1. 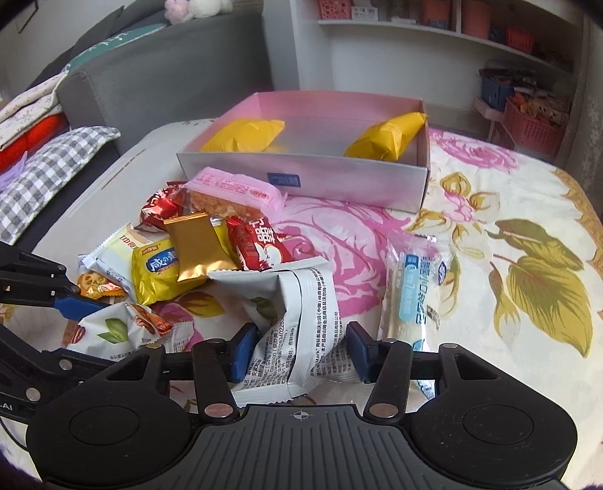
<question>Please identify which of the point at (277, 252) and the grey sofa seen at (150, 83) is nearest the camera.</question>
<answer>The point at (277, 252).</answer>
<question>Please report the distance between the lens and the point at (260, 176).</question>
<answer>254 millimeters.</answer>
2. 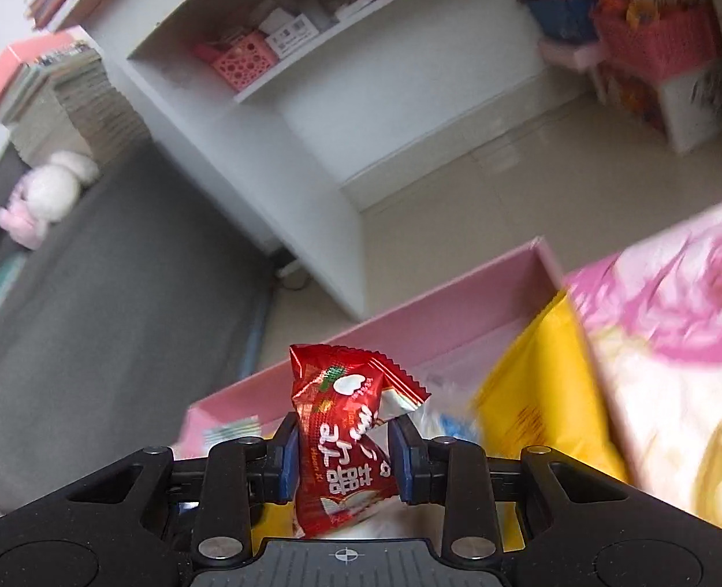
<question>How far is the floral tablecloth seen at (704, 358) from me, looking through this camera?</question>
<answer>147 millimeters.</answer>
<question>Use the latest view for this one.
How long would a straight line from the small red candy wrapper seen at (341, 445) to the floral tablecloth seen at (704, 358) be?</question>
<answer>164 millimeters.</answer>
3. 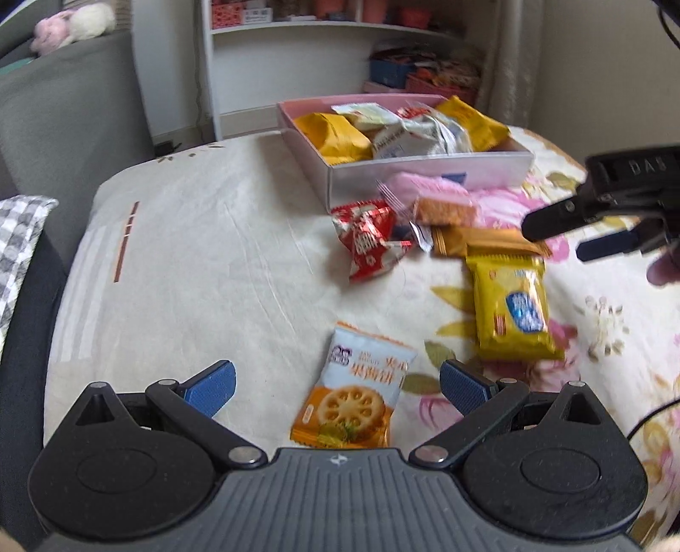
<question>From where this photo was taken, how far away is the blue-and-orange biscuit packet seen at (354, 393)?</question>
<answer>154 millimeters.</answer>
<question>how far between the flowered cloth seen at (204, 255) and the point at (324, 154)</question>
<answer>143 millimeters.</answer>
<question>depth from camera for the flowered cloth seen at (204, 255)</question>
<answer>226 millimeters.</answer>
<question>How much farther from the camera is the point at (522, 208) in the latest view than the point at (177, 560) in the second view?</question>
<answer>244 millimeters.</answer>
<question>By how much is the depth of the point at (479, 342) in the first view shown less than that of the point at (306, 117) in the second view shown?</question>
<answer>812 millimeters.</answer>
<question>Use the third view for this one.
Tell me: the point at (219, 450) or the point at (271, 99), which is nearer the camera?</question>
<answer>The point at (219, 450).</answer>
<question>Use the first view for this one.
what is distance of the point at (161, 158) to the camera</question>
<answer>364 millimeters.</answer>
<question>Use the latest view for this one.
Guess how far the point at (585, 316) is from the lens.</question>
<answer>199 millimeters.</answer>
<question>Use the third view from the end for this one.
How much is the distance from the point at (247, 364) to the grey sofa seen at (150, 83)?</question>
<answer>688 millimeters.</answer>
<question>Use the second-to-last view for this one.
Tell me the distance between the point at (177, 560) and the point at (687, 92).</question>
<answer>859 millimeters.</answer>
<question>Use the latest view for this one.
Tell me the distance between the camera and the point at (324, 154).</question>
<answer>276 millimeters.</answer>
